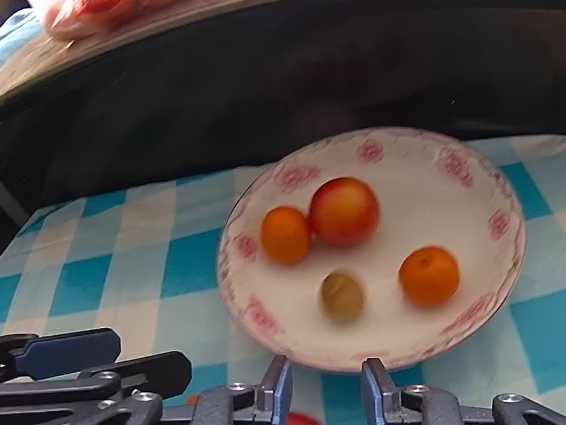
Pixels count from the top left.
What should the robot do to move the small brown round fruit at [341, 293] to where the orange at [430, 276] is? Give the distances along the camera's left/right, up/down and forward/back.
Right: 4.6 cm; up: 0.9 cm; back: 1.2 cm.
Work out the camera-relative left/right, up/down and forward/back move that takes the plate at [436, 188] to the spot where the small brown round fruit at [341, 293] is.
Left: 6.7 cm; down: 6.7 cm; back: 4.8 cm.
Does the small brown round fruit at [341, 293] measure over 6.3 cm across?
Nope.
